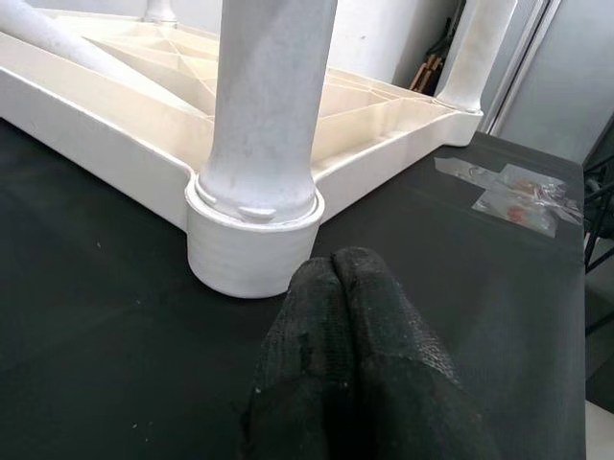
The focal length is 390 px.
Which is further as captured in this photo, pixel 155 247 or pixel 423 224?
pixel 423 224

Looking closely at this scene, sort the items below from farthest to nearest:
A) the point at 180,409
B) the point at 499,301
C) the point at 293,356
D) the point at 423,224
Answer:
1. the point at 423,224
2. the point at 499,301
3. the point at 180,409
4. the point at 293,356

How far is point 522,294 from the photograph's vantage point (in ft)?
0.685

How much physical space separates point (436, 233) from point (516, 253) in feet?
0.173

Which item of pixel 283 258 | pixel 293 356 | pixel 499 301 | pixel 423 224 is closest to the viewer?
pixel 293 356

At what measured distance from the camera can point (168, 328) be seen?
146 mm

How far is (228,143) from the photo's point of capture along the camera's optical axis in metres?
0.135

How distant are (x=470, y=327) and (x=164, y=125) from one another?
0.593ft

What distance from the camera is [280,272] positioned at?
156 millimetres

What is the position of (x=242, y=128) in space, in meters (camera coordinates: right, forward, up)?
(-0.023, 0.130, 0.034)

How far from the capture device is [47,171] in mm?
221

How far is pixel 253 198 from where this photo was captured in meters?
0.140

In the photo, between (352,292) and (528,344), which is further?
(528,344)

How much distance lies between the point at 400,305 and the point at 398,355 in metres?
0.012

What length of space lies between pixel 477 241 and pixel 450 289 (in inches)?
2.68

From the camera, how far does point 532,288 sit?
8.49 inches

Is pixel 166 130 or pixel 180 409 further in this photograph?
pixel 166 130

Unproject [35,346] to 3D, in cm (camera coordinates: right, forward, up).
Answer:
(-9.2, 13.0, -3.8)

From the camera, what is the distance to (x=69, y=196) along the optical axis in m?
0.204

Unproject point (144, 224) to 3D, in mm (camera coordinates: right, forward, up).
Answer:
(-83, 195, 3)

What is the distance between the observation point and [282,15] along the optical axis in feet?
0.363

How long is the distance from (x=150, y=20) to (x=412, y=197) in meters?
0.411

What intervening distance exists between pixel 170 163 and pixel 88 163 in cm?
7.6
